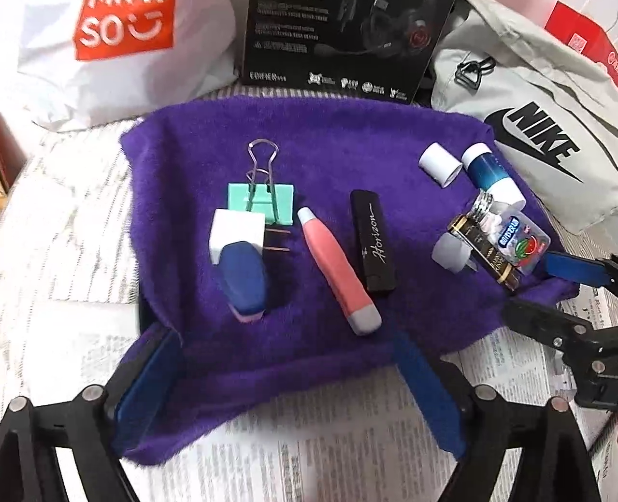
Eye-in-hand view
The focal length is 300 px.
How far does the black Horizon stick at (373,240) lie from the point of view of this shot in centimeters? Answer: 18.4
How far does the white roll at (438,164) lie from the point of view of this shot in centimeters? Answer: 23.1
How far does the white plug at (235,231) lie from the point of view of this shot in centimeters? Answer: 15.2
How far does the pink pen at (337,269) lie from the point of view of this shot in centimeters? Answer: 16.8
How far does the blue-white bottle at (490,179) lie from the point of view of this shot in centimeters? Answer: 23.2
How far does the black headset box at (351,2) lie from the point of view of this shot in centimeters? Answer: 21.1
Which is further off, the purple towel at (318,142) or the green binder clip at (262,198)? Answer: purple towel
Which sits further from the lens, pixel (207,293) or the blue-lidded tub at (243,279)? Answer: pixel (207,293)
